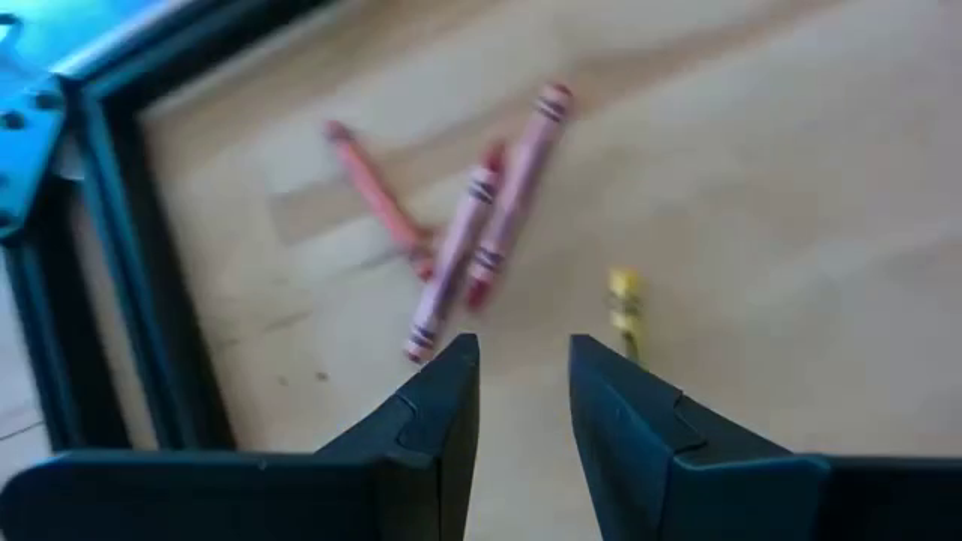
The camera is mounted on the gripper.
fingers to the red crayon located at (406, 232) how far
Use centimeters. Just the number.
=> 10.5
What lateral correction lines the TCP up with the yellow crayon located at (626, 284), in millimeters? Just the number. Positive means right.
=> 42
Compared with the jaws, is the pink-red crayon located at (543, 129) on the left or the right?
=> right
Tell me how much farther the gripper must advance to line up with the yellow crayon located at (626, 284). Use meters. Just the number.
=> 0.070
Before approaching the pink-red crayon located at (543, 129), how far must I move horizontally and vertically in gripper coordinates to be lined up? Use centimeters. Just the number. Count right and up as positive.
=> (1.2, 4.4)
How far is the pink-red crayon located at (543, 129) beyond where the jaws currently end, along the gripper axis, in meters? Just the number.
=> 0.100
